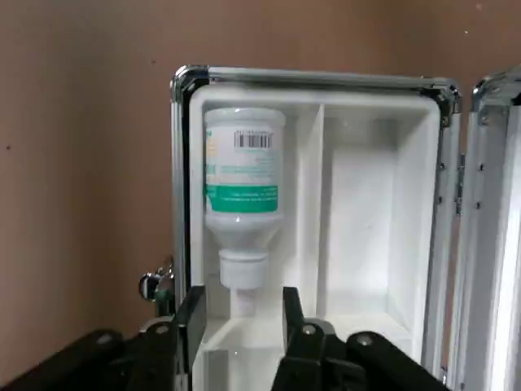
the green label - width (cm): 1.4
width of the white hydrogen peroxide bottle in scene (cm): 4.1
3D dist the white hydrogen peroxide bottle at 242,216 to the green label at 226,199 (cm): 1.2
